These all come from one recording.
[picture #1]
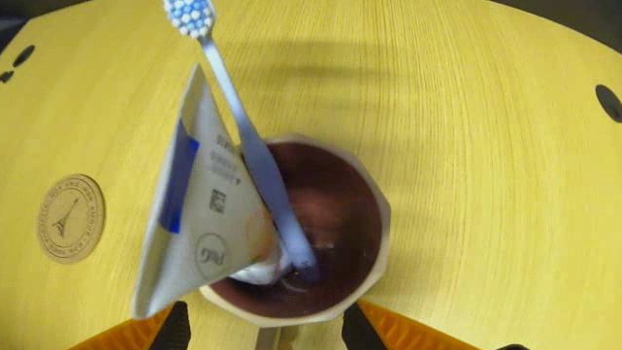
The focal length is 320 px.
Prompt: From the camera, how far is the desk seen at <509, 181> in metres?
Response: About 0.205m.

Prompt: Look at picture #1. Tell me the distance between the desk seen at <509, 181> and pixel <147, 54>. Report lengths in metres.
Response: About 0.365m.

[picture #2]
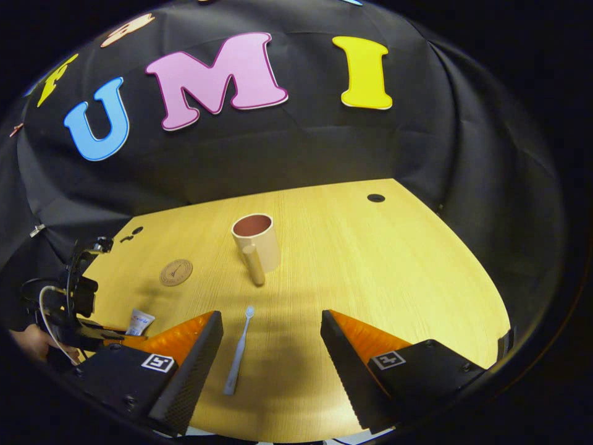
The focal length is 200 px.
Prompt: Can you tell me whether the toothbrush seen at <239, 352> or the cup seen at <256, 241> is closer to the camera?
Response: The toothbrush.

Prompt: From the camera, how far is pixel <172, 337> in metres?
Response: About 0.085m.

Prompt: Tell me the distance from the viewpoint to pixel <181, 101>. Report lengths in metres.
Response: About 0.368m.

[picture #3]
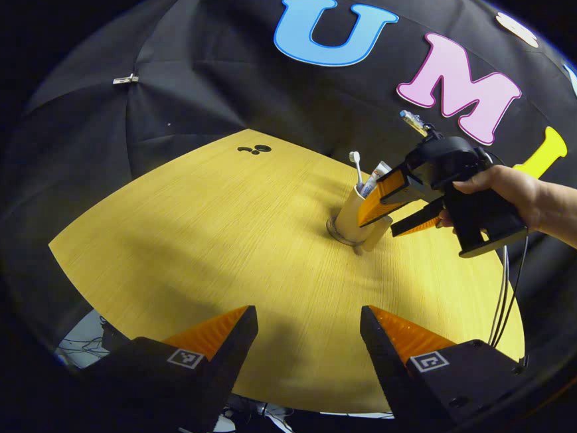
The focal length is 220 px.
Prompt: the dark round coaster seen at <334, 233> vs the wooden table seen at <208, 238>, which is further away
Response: The dark round coaster.

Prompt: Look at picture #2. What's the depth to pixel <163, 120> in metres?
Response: About 0.393m.

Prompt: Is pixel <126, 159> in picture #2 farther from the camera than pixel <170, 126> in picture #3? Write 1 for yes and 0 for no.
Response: 0

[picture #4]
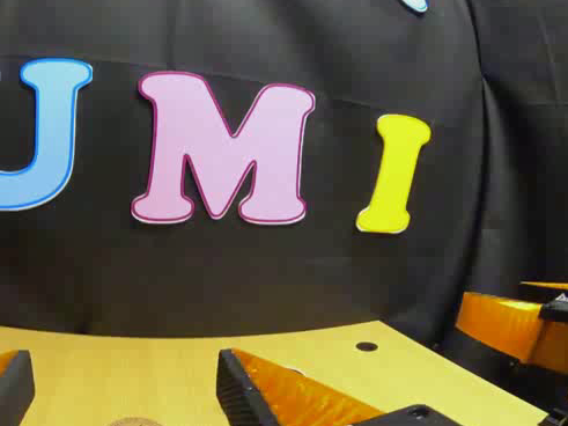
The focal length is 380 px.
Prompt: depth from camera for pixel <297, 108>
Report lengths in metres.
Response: About 0.741m.

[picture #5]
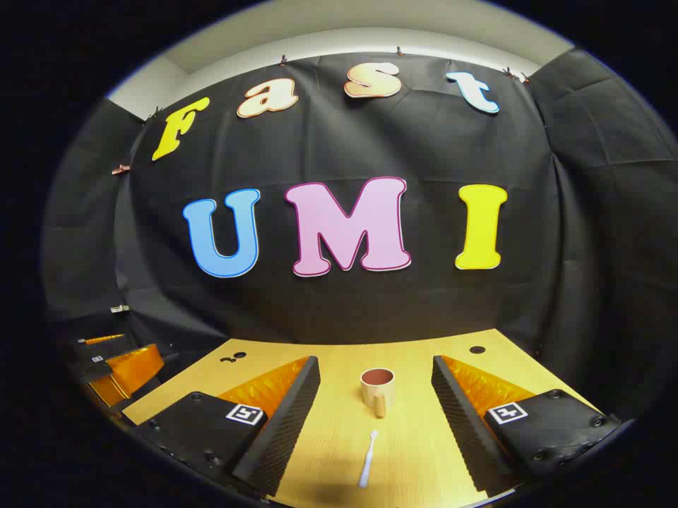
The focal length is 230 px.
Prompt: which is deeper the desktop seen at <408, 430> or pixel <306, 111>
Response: Pixel <306, 111>.

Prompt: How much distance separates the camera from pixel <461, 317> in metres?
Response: About 0.666m.

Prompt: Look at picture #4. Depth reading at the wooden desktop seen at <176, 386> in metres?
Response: About 0.572m.

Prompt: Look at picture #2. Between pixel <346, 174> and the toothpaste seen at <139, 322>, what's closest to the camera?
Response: The toothpaste seen at <139, 322>.

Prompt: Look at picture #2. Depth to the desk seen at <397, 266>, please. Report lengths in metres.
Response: About 0.329m.

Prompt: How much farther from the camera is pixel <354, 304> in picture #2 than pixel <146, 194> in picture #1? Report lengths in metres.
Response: 0.058m.

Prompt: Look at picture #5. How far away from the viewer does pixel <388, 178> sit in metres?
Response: About 0.614m.

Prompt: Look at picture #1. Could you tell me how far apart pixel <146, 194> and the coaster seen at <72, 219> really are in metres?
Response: About 0.084m.

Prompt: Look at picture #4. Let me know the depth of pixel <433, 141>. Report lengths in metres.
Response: About 0.915m.

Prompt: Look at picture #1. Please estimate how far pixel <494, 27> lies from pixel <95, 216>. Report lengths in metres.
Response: About 0.446m.

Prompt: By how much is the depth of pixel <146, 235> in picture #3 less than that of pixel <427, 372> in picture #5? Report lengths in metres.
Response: 0.228m.

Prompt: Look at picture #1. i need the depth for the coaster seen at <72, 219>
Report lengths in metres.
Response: About 0.214m.

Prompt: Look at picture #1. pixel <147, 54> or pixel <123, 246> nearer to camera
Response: Pixel <123, 246>.

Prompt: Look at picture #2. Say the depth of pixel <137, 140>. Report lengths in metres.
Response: About 0.409m.

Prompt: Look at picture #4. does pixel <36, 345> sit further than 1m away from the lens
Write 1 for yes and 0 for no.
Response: 0

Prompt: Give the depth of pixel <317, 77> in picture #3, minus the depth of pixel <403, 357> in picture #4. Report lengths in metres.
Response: -0.245m.

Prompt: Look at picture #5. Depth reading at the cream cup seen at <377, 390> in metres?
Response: About 0.380m.

